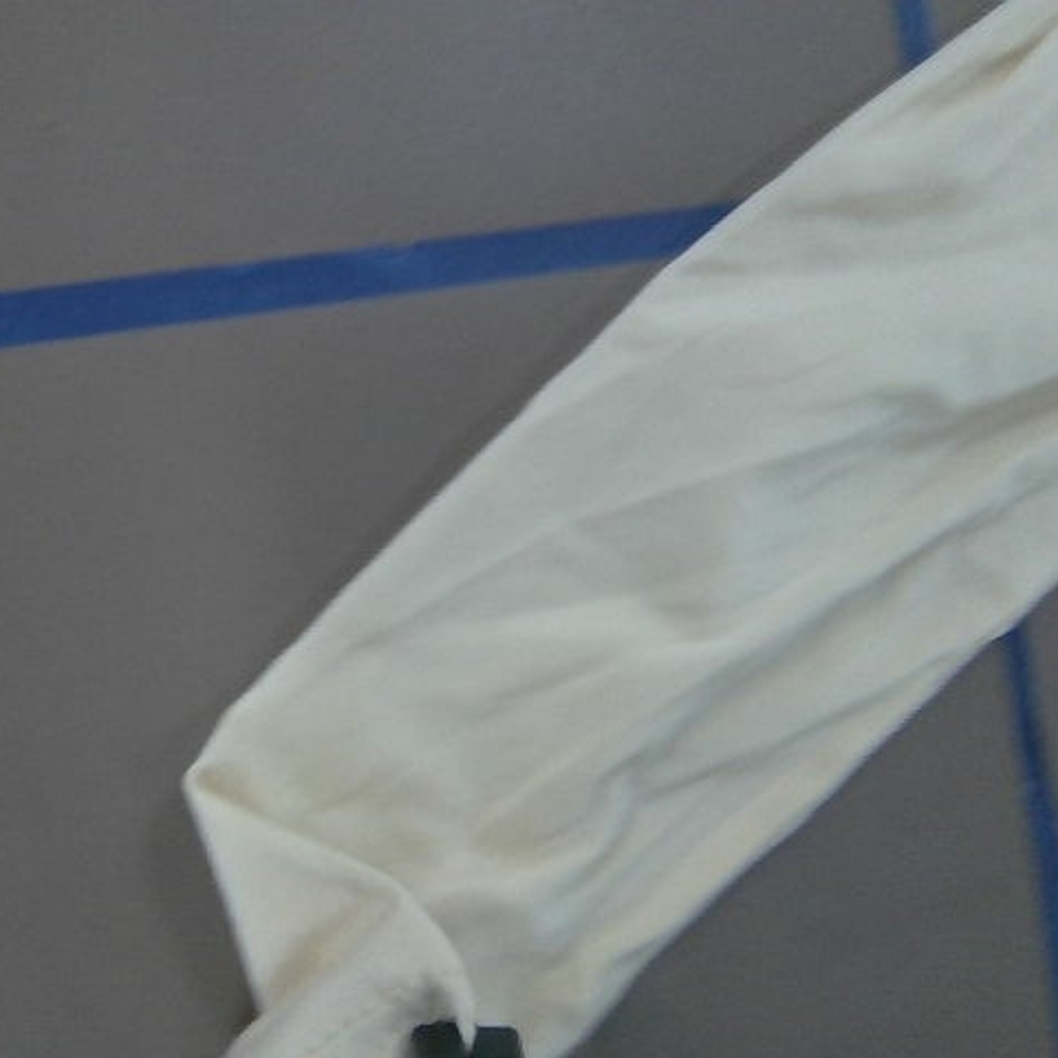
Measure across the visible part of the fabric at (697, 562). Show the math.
Real size ~ 10.7 cm
Edges: (537, 394), (873, 746)
Apparent size = sqrt((873 - 537)**2 + (746 - 394)**2) = 487 px
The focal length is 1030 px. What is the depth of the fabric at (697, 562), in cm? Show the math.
Depth = focal length * real size / apparent size = 1030 * 10.7 / 487 = 22.6 cm
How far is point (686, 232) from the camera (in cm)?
22.4
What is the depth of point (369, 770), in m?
0.19
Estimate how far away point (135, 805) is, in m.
0.19
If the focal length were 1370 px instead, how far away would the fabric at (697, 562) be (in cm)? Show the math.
Depth = focal length * real size / apparent size = 1370 * 10.7 / 487 = 30.1 cm
